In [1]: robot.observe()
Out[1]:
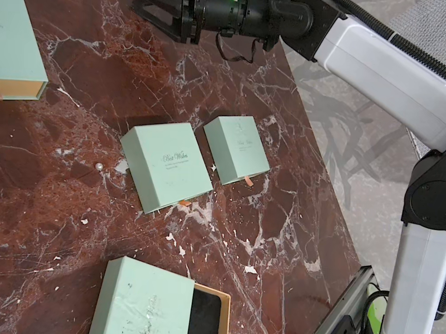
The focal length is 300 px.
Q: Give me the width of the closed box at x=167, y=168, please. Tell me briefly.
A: The physical width of the closed box at x=167, y=168 comes out to 3.7 in.
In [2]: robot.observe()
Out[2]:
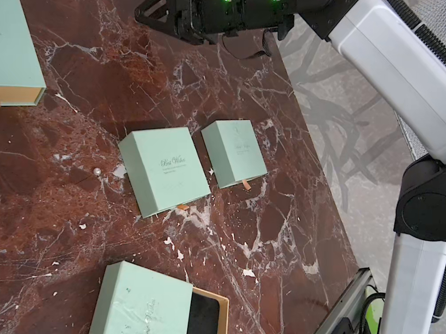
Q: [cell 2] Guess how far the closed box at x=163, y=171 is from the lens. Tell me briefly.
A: The closed box at x=163, y=171 appears at a camera distance of 13.8 in.
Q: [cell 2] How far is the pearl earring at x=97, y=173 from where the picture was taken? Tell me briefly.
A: The pearl earring at x=97, y=173 sits 13.1 in from the camera.
